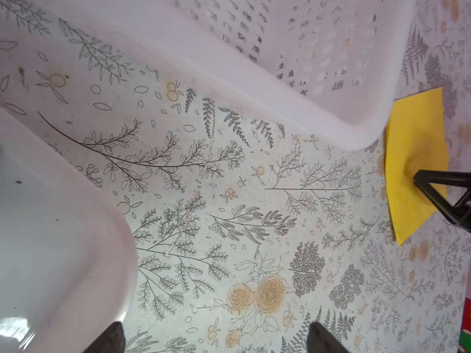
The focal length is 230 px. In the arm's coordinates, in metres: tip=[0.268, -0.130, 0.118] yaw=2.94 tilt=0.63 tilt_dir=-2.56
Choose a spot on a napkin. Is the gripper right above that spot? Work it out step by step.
Napkin: pixel (411, 132)
Where the gripper would land: (154, 265)
Offset right in the image ≈ 0.404 m
Offset up in the image ≈ 0.148 m
Image right, in the arm's axes = (cos(yaw), sin(yaw)) = (cos(2.94), sin(2.94)) = (-0.980, 0.200)
Image up, in the arm's axes = (-sin(yaw), cos(yaw)) = (-0.200, -0.980)
Move = offset right × image right + offset up × image up = 0.404 × (-0.980, 0.200) + 0.148 × (-0.200, -0.980) = (-0.426, -0.064) m
Target = tip + move = (0.268, -0.130) + (-0.426, -0.064) = (-0.158, -0.194) m
Length of the move = √((-0.426)² + (-0.064)²) = 0.431 m
Lined up (within 0.02 m)? 0.431 ≥ 0.02, so no
